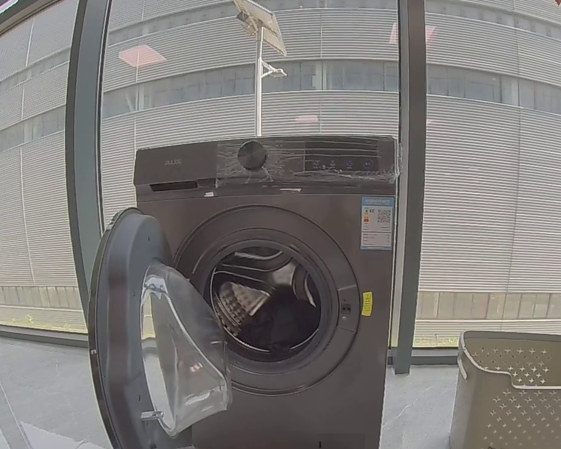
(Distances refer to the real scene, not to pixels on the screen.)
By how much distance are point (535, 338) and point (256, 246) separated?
81.5 cm

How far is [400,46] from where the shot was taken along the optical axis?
1120 mm

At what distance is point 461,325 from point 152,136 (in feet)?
5.309

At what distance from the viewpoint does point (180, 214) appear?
0.700 metres

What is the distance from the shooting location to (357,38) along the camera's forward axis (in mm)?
1216

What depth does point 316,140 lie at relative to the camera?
637 millimetres

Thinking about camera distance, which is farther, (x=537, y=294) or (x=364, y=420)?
(x=537, y=294)

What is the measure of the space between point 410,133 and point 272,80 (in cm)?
60.3

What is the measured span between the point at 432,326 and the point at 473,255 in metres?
0.357

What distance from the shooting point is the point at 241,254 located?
719mm

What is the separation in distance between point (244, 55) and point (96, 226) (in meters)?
1.025

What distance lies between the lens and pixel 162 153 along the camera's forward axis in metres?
0.702

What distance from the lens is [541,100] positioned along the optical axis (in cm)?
103.9

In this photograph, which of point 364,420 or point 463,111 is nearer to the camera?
point 364,420

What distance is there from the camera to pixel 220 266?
2.435ft

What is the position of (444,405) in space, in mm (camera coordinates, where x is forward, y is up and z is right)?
(864, -616, 561)

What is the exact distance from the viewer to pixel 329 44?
1.239m

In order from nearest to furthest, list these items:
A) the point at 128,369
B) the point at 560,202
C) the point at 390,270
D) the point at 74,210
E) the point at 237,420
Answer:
the point at 128,369 → the point at 390,270 → the point at 237,420 → the point at 560,202 → the point at 74,210

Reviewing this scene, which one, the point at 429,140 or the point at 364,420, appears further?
the point at 429,140

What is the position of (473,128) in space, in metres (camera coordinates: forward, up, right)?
(1.110, 0.420, 0.744)

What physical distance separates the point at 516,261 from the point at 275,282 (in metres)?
1.072

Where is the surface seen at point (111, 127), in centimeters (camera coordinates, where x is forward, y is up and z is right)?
(146.1, 48.6, -81.5)

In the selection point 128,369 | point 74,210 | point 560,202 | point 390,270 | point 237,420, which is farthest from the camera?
point 74,210
